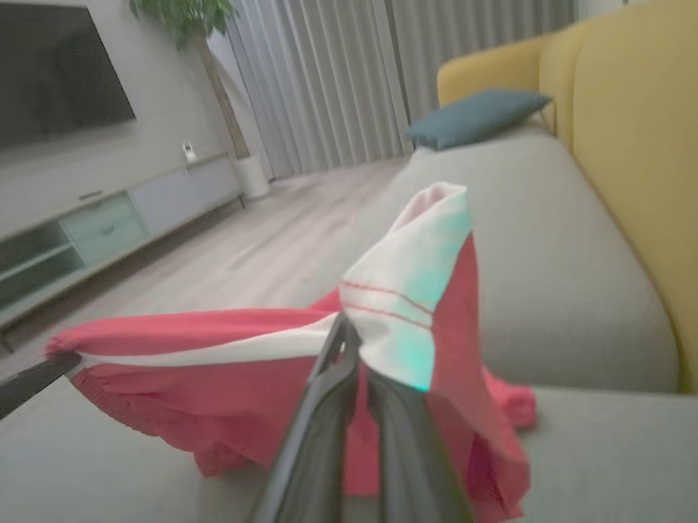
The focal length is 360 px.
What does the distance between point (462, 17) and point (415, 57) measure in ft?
1.524

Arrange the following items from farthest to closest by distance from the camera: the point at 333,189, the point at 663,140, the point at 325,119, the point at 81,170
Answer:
the point at 325,119 → the point at 333,189 → the point at 81,170 → the point at 663,140

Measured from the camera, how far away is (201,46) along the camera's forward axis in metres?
3.116

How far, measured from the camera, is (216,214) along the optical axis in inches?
129.43

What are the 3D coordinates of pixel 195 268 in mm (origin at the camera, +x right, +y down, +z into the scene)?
(-875, 41, 2068)

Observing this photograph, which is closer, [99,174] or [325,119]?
[99,174]

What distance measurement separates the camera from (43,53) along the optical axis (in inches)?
84.48

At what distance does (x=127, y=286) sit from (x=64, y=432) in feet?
6.342

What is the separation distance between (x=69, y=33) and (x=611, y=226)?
10.125 ft

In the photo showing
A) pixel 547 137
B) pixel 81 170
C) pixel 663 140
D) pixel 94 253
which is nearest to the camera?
pixel 663 140

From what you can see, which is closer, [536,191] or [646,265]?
[646,265]

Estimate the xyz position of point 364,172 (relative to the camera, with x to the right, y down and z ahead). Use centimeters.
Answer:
(14.5, -81.4, 335.7)

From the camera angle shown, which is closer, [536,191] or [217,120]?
[536,191]

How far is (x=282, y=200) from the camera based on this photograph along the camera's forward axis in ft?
10.433

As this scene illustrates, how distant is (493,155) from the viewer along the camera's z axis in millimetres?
1104

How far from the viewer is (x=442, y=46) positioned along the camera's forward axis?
315.9cm

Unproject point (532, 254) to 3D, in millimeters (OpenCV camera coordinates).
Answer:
(271, -10, 522)

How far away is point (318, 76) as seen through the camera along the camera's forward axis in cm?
361.0

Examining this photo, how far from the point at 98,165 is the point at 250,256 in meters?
1.309

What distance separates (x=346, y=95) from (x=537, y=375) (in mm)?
3642

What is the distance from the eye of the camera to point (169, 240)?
113.27 inches

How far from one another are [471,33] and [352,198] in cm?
180.1

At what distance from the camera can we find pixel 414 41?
3208 millimetres
